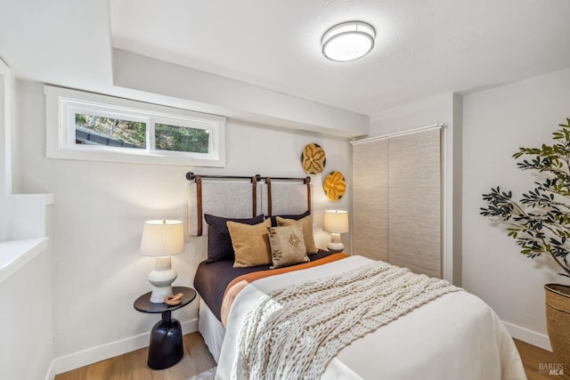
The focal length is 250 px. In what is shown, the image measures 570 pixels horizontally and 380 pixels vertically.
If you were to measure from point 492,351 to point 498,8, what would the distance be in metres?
1.99

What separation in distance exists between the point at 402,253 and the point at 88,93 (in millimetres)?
3576

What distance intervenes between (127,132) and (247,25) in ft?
4.88

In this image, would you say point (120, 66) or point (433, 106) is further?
point (433, 106)

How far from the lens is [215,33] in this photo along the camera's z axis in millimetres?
1698

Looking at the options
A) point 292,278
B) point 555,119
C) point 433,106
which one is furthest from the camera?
point 433,106

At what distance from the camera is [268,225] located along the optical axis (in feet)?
8.13

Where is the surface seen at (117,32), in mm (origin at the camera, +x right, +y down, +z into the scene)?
(-1125, -1056, 1694)

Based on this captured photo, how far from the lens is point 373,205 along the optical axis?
347cm

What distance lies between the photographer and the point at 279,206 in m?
3.09

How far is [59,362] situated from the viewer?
1.95 m

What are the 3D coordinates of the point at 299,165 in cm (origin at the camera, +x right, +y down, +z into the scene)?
(20, -32, 336)

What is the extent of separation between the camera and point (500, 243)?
253 cm

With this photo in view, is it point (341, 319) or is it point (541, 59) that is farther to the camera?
point (541, 59)

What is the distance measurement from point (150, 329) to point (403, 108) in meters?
3.67

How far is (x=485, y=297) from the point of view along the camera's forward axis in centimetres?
263

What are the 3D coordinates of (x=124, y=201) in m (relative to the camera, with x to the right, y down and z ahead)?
(-1.41, 0.10, 2.22)

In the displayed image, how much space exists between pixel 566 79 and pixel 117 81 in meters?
3.71

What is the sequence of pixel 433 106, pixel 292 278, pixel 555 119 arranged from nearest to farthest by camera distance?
1. pixel 292 278
2. pixel 555 119
3. pixel 433 106

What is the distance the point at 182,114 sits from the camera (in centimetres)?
249

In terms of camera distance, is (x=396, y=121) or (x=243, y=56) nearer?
(x=243, y=56)

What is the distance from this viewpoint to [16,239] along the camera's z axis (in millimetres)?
1583

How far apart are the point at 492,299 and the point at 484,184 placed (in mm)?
1179
